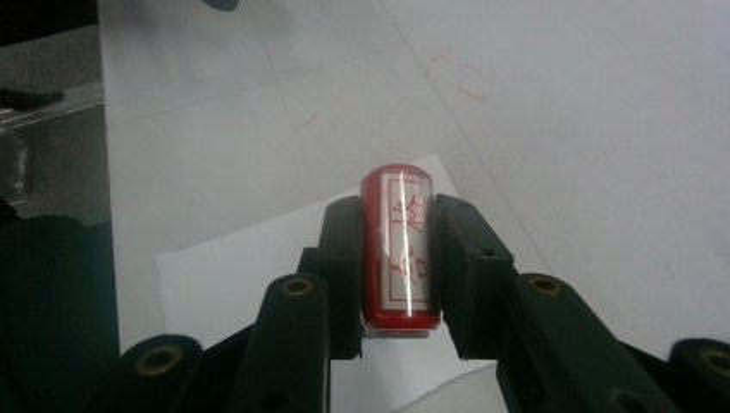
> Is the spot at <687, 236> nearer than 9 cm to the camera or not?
Nope
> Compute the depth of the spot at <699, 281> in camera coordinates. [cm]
Approx. 17.6 cm
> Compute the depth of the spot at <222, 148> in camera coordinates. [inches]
Approx. 8.5 in
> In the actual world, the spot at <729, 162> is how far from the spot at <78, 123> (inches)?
Approx. 49.2 in
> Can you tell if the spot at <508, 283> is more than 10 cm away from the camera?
Nope
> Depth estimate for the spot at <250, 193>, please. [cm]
Approx. 20.3 cm
